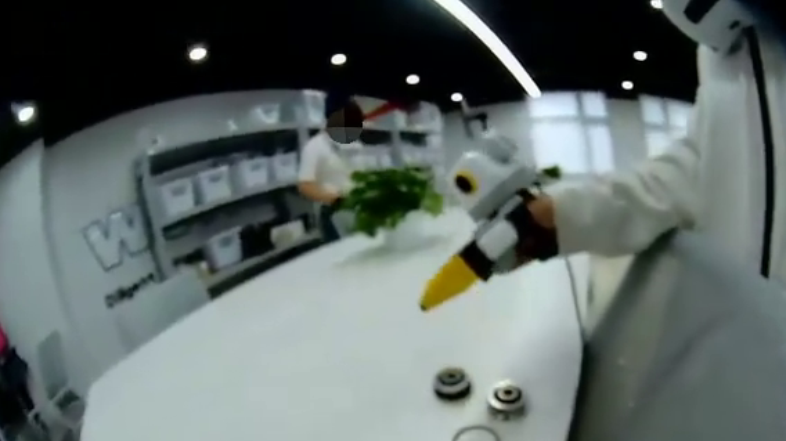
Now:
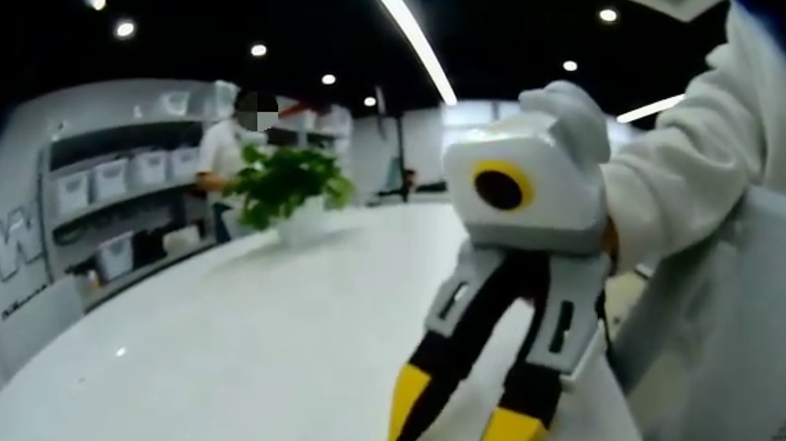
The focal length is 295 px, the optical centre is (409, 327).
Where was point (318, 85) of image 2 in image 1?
[403, 84]
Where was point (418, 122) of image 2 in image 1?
[505, 116]
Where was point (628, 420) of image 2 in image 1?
[575, 377]
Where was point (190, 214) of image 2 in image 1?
[294, 210]
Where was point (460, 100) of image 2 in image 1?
[543, 92]
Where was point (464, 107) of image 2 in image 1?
[548, 98]
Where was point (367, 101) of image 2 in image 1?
[454, 97]
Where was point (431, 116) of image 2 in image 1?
[517, 109]
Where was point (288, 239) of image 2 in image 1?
[393, 244]
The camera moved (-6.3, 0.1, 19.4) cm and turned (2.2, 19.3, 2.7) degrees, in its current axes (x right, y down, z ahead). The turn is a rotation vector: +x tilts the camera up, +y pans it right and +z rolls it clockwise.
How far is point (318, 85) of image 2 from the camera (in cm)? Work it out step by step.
In image 1: (403, 84)
Lens distortion: too large to triangulate
Depth by eye ≈ 323.2 cm
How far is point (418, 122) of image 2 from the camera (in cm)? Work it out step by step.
In image 1: (505, 116)
Lens distortion: too large to triangulate
Depth by eye ≈ 440.0 cm
